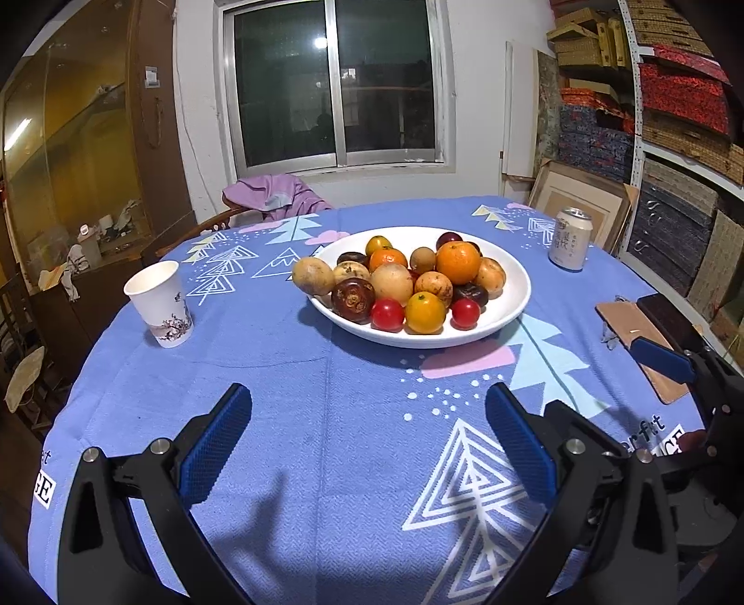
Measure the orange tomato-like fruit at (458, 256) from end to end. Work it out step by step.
Real span ≈ 4.4 cm
Edges: (458, 241), (458, 285)
Span in the image = 285 − 241 = 44 px
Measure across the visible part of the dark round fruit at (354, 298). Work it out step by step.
Real span ≈ 4.1 cm
Edges: (331, 290), (372, 305)
Span in the image = √((372 − 331)² + (305 − 290)²) = 44 px
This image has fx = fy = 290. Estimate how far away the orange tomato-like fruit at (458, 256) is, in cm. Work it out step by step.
Depth = focal length × real span / span in the image = 290 × 4.4 / 44 = 29.0 cm
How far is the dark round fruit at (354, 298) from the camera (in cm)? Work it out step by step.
Depth = focal length × real span / span in the image = 290 × 4.1 / 44 = 27.0 cm
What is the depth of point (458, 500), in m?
0.145
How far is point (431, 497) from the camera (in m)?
0.149
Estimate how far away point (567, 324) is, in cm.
26.9
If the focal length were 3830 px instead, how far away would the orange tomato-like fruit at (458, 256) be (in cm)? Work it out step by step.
Depth = focal length × real span / span in the image = 3830 × 4.4 / 44 = 383.0 cm
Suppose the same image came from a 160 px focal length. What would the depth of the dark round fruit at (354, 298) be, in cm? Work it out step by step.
Depth = focal length × real span / span in the image = 160 × 4.1 / 44 = 14.9 cm
